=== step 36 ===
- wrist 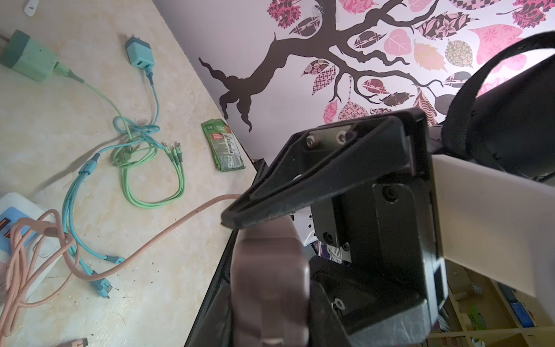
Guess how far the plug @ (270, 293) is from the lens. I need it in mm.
about 79 mm

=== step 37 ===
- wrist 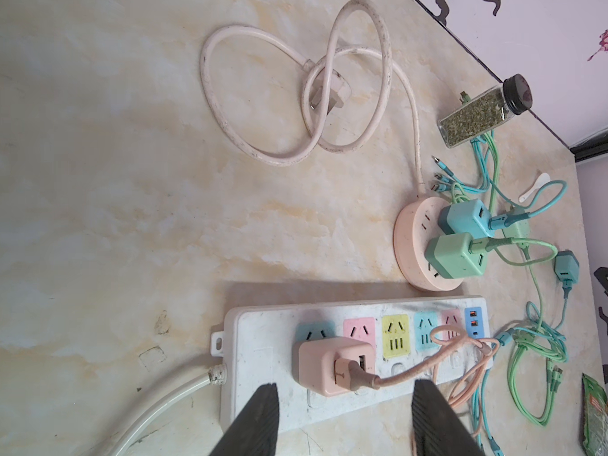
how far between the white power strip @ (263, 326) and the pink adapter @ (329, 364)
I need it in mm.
about 55 mm

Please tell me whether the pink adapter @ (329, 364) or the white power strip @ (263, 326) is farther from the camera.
the white power strip

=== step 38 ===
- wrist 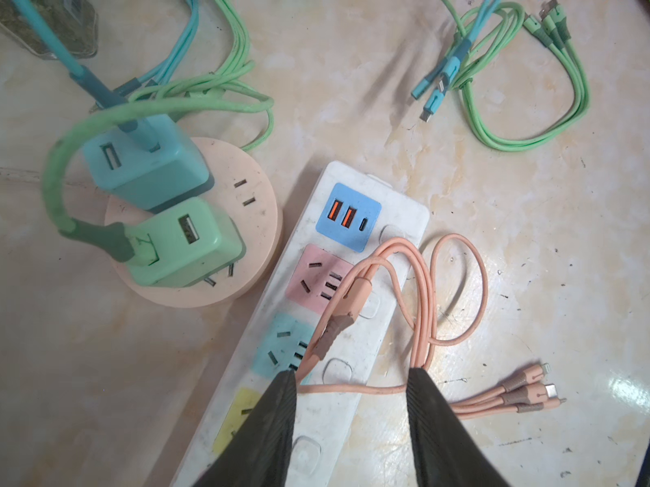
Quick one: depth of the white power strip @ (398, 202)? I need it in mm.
about 177 mm

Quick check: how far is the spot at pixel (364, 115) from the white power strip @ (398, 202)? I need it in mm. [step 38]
about 84 mm

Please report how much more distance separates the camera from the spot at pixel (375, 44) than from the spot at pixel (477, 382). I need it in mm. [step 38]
about 33 mm

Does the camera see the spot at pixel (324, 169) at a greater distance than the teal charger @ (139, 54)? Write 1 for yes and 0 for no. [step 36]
0

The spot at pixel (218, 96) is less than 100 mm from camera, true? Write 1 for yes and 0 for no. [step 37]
0

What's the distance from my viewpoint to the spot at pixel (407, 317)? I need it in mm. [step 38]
about 174 mm

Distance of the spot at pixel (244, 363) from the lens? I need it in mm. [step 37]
about 200 mm

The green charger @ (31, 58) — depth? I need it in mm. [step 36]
about 284 mm

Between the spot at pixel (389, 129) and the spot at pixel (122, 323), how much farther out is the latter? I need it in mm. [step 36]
about 219 mm

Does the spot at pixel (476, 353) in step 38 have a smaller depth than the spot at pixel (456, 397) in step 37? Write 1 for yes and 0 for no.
1

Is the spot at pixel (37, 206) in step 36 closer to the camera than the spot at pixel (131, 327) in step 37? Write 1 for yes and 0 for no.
0

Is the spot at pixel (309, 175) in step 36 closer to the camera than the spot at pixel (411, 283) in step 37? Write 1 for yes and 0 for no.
1

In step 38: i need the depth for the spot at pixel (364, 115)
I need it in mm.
about 217 mm

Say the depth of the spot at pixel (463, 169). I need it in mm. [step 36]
about 108 mm

